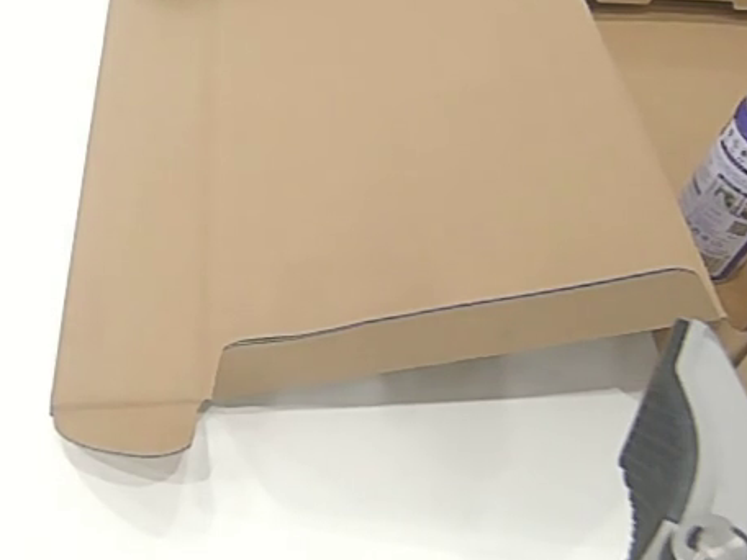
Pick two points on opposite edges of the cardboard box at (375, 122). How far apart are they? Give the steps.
Physical size ≈ 26.8 cm
Endpoints: (81, 197), (611, 63)
Size in pixels = √((611 − 81)² + (197 − 63)²) = 547 px
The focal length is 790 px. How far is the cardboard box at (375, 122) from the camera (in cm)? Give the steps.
Depth = focal length × physical size / size in pixels = 790 × 26.8 / 547 = 38.7 cm
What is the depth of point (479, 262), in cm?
33.1
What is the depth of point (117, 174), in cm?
40.4
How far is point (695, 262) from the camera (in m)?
0.307
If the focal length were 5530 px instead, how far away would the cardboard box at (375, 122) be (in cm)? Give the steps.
Depth = focal length × physical size / size in pixels = 5530 × 26.8 / 547 = 270.9 cm
